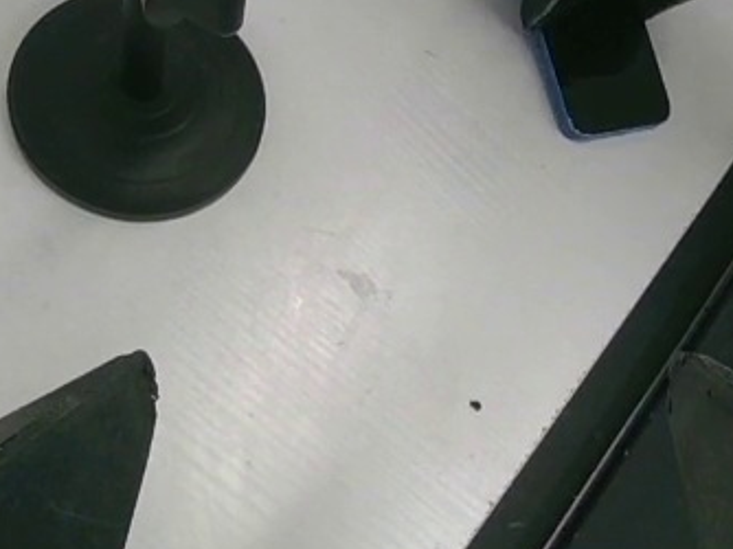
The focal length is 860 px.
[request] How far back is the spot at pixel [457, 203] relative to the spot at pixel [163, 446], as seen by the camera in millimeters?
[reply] 63 millimeters
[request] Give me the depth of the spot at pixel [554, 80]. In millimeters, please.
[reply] 454 millimeters
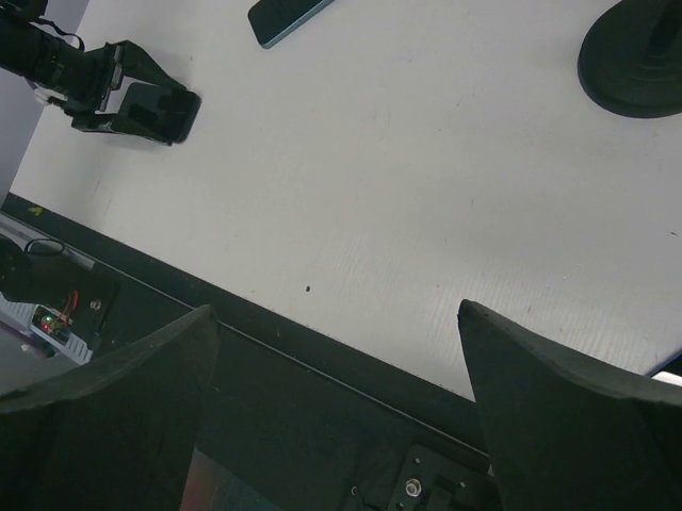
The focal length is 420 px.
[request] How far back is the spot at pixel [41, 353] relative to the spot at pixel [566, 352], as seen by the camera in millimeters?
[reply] 472 millimeters
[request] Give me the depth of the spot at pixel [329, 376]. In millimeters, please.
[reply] 406 millimeters
